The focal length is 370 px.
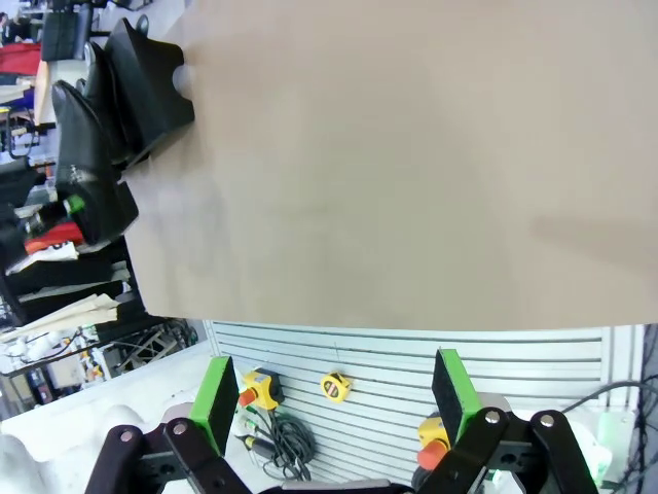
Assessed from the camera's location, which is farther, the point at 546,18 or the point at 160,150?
the point at 160,150

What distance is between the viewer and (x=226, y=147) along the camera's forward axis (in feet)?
1.840

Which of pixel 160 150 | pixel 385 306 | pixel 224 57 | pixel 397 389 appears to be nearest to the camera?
pixel 385 306

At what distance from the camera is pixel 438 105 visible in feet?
1.091

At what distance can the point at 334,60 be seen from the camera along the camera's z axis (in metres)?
0.393

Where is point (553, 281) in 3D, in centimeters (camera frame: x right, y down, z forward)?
(20.7, 2.6, 30.0)

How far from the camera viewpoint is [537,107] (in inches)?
10.70

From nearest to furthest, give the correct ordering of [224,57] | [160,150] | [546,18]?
1. [546,18]
2. [224,57]
3. [160,150]

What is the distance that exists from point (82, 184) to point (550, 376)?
28.58 inches

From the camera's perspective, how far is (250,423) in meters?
0.903

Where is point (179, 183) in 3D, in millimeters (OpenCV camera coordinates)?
(-294, -136, 688)

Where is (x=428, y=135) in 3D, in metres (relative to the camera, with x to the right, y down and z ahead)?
(0.098, -0.116, 0.348)

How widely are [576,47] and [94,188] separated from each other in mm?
610

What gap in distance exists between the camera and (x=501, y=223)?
12.69 inches

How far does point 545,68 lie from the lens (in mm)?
256

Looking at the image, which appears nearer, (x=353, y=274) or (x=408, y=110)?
(x=408, y=110)

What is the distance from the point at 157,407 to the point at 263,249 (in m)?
1.705

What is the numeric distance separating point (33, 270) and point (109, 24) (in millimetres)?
3021

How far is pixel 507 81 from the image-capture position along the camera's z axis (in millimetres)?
282

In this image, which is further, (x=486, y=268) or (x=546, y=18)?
(x=486, y=268)

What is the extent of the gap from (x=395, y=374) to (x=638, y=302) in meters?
0.448

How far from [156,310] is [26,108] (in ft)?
12.829

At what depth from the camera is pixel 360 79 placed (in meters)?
0.380
